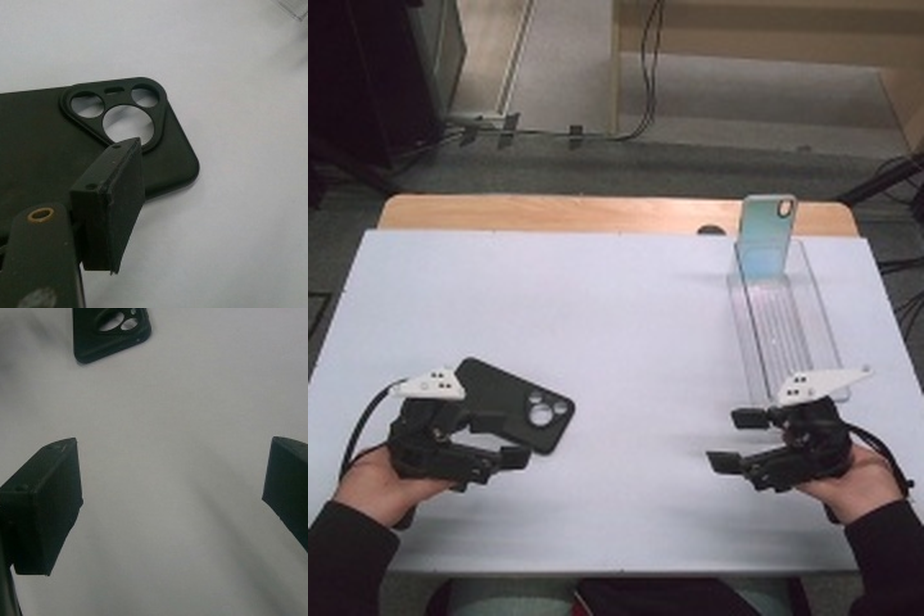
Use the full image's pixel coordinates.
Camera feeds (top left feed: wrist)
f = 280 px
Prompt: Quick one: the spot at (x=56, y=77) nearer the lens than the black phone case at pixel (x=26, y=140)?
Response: no

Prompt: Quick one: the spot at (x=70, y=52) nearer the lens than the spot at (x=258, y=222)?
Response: no

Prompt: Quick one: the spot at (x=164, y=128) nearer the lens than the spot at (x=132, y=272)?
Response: no

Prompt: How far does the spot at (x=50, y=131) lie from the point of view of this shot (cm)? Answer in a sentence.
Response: It's 15.3 centimeters away.

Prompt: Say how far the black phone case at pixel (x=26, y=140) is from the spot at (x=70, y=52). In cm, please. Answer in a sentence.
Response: I get 7.9 centimeters.

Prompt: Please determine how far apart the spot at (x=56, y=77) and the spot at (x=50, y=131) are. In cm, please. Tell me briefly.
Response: Around 4.8 centimeters, point to point.

